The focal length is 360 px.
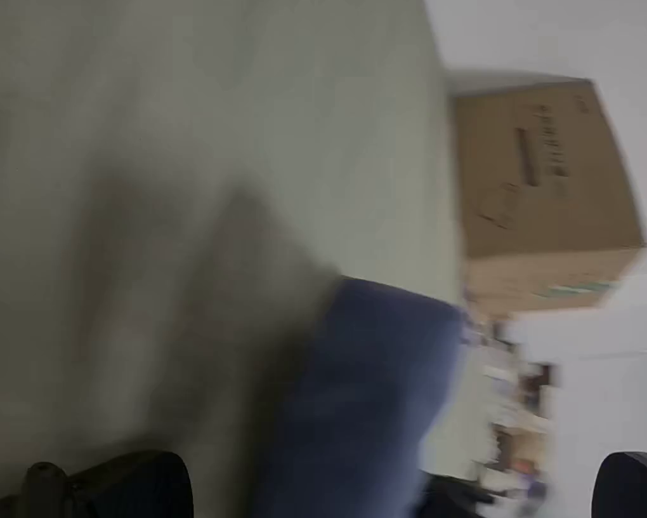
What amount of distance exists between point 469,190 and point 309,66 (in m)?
0.825

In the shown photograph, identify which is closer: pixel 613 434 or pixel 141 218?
pixel 141 218

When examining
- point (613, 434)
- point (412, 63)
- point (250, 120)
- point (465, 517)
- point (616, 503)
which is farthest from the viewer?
point (613, 434)

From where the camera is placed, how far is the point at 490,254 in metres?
0.795

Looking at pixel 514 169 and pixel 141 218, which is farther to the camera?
pixel 514 169

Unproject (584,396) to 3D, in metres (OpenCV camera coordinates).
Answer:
(2.076, 1.119, 2.232)

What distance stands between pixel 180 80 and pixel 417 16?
2.039 feet

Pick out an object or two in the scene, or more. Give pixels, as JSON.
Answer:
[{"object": "shirt", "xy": [349, 452]}]

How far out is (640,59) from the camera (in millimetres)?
690

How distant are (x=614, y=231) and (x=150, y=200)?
941 mm

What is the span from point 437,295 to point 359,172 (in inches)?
13.28

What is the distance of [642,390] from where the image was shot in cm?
201.1

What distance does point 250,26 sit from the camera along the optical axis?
0.118m

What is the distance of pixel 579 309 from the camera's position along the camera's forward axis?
1.072 metres

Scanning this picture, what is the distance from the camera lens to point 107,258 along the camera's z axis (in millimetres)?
73

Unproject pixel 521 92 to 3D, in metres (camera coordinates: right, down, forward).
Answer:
(0.595, -0.539, 0.938)

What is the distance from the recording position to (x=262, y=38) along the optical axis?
12.5cm

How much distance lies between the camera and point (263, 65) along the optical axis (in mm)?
127
